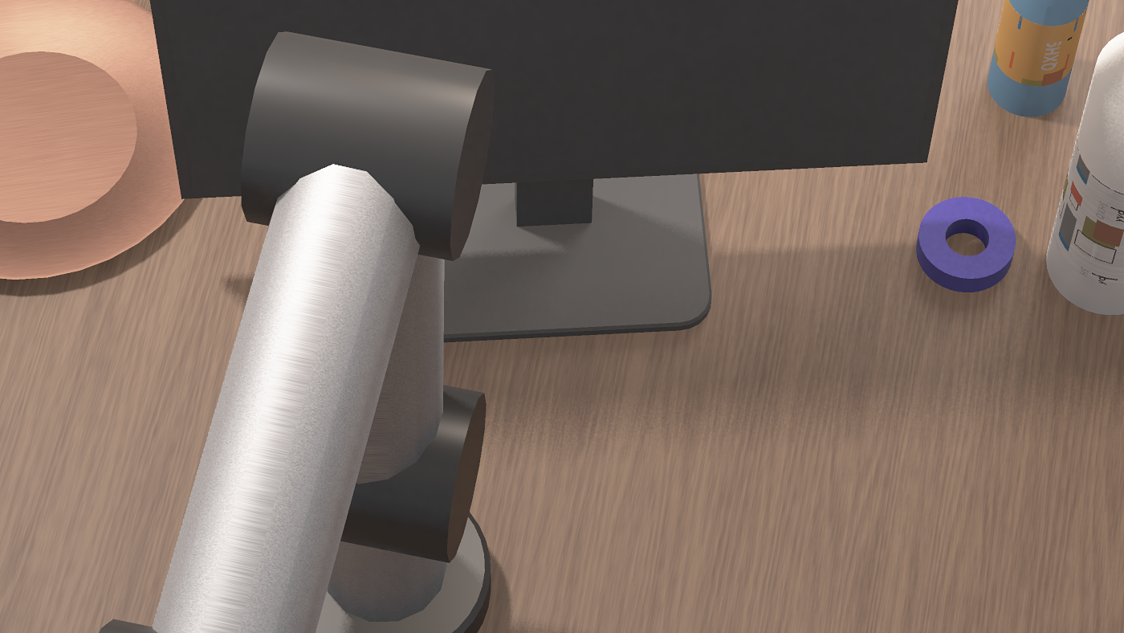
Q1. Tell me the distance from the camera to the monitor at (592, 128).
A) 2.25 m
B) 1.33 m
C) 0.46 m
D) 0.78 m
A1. A

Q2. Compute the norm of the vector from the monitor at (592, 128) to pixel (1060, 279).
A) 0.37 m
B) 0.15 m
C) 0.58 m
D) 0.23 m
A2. A

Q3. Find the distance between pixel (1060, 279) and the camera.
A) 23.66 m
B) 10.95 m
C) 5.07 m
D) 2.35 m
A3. D

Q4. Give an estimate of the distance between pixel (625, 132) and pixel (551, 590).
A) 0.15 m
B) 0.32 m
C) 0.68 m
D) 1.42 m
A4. B

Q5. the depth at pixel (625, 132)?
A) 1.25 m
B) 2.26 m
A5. B

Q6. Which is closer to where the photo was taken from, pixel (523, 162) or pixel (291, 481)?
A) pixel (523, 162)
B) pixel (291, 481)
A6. B

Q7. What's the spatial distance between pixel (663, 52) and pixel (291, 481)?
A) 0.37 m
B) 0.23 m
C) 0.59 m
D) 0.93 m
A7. C

